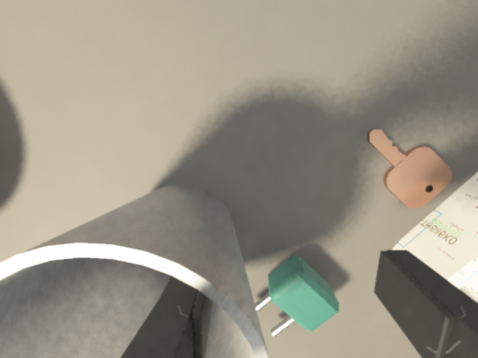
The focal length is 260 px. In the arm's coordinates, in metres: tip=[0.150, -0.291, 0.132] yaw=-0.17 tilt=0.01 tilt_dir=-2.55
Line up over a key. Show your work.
Key: at (411, 171)
Spot straight below the gripper: (277, 216)
Offset right in the picture: about 0.064 m
Offset up in the picture: about 0.026 m
Picture right, in the arm's axes = (cos(yaw), sin(yaw)) = (cos(-0.17), sin(-0.17)) = (0.986, -0.169)
Picture up, in the arm's axes = (-sin(yaw), cos(yaw)) = (0.169, 0.986)
Move = offset right * picture right + offset up * picture up = 0.064 * (0.986, -0.169) + 0.026 * (0.169, 0.986) = (0.067, 0.015) m
Goal = tip + move = (0.150, -0.291) + (0.067, 0.015) = (0.217, -0.276) m
Length of the move = sqrt(0.067^2 + 0.015^2) = 0.069 m
Lined up already (within 0.02 m)? 0.069 >= 0.02, so no
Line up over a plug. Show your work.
Plug: at (299, 296)
Spot straight below the gripper: (277, 216)
Offset right in the picture: about 0.010 m
Offset up in the picture: about -0.034 m
Picture right, in the arm's axes = (cos(yaw), sin(yaw)) = (cos(-0.17), sin(-0.17)) = (0.986, -0.169)
Picture up, in the arm's axes = (-sin(yaw), cos(yaw)) = (0.169, 0.986)
Move = offset right * picture right + offset up * picture up = 0.010 * (0.986, -0.169) + (-0.034) * (0.169, 0.986) = (0.004, -0.035) m
Goal = tip + move = (0.150, -0.291) + (0.004, -0.035) = (0.154, -0.326) m
Length of the move = sqrt(0.004^2 + (-0.035)^2) = 0.035 m
Lined up already (within 0.02 m)? 0.035 >= 0.02, so no
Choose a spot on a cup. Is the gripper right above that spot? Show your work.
Cup: at (126, 292)
Spot straight below the gripper: (277, 216)
Offset right in the picture: about -0.072 m
Offset up in the picture: about -0.028 m
Picture right, in the arm's axes = (cos(yaw), sin(yaw)) = (cos(-0.17), sin(-0.17)) = (0.986, -0.169)
Picture up, in the arm's axes = (-sin(yaw), cos(yaw)) = (0.169, 0.986)
Move = offset right * picture right + offset up * picture up = -0.072 * (0.986, -0.169) + (-0.028) * (0.169, 0.986) = (-0.076, -0.015) m
Goal = tip + move = (0.150, -0.291) + (-0.076, -0.015) = (0.074, -0.306) m
Length of the move = sqrt((-0.076)^2 + (-0.015)^2) = 0.077 m
Lined up (within 0.02 m)? 0.077 >= 0.02, so no
